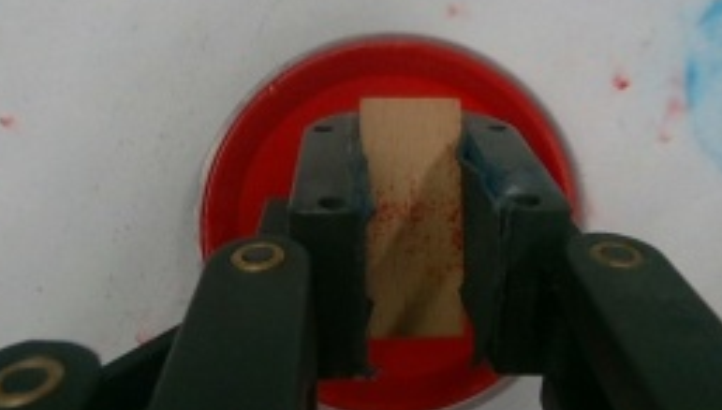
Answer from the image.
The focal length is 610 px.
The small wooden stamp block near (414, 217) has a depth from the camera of 10.3 cm.
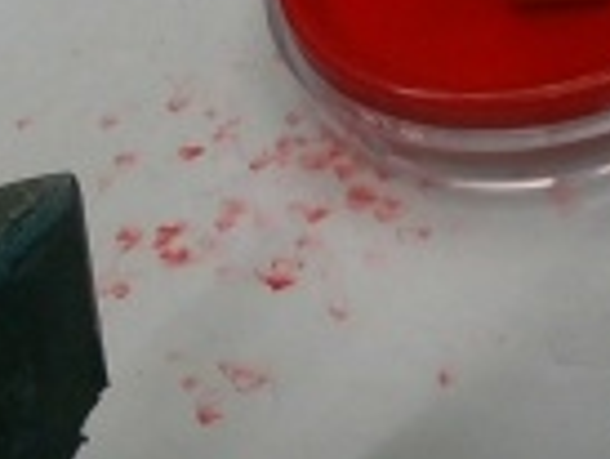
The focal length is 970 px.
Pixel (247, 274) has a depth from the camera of 13.9 cm.
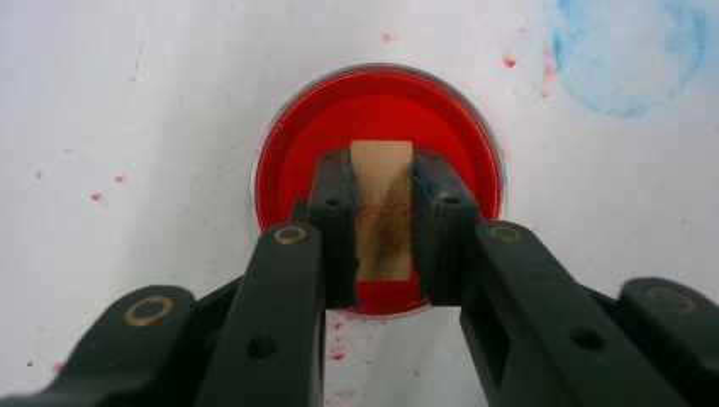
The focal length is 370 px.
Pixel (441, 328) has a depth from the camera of 13.0 cm.
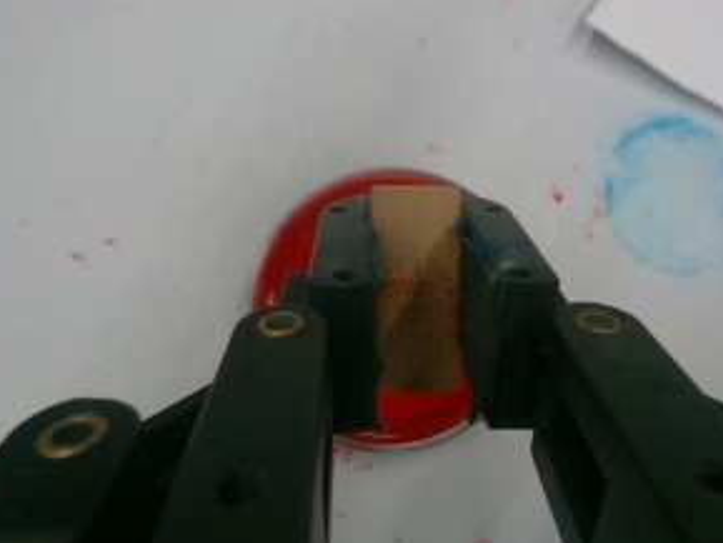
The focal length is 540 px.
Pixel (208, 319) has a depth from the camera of 17.2 cm.
